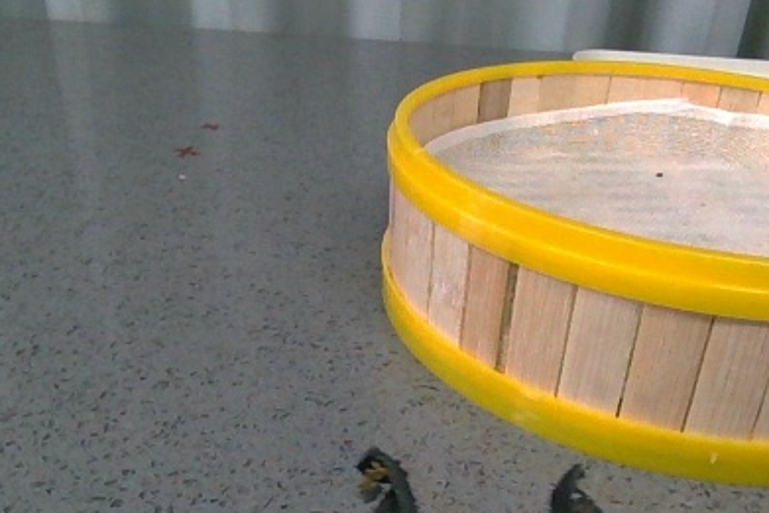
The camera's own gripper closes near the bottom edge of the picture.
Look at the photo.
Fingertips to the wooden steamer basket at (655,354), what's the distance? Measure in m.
around 0.120 meters

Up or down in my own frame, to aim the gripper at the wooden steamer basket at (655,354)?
down

